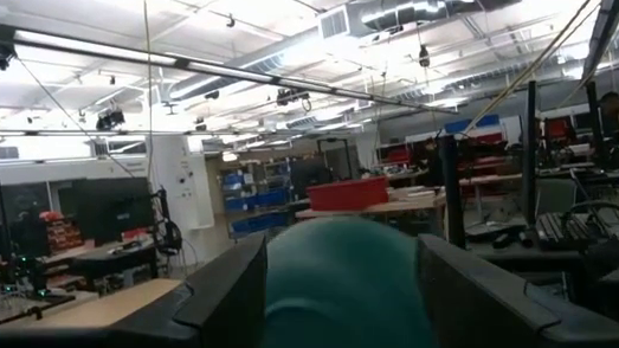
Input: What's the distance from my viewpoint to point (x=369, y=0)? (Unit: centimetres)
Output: Around 400.0 cm.
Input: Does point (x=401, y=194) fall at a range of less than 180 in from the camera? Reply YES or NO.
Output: YES
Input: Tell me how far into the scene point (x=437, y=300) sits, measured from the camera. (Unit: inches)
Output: Close to 3.6 in.
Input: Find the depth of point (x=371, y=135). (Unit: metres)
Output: I'd say 5.595 m.
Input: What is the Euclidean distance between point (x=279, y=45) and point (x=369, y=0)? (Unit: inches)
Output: About 44.0 in apart.
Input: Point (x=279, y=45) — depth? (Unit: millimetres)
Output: Close to 4466 mm.
